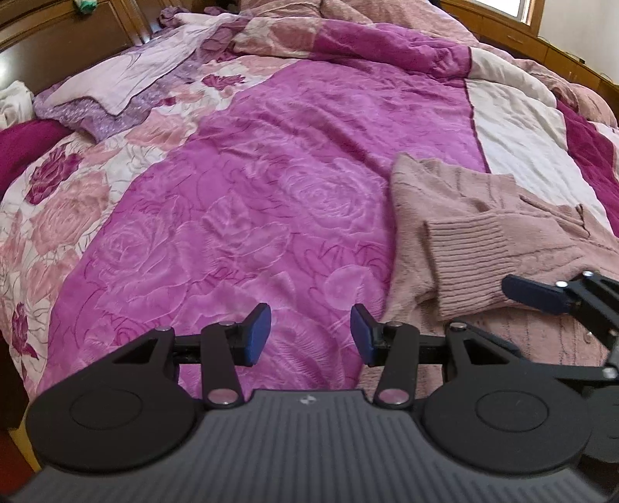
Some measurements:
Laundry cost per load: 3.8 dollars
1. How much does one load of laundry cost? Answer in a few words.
3.8 dollars
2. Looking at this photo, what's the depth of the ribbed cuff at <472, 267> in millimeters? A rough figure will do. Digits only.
194
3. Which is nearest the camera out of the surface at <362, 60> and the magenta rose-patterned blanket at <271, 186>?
magenta rose-patterned blanket at <271, 186>
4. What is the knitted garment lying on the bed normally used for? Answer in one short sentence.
It is worn on the upper body to keep warm.
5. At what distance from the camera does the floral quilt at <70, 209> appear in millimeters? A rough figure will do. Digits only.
250
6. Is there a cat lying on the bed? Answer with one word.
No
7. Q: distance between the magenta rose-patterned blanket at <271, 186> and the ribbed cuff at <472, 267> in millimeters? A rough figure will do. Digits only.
198
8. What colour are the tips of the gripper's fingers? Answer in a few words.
Dark blue
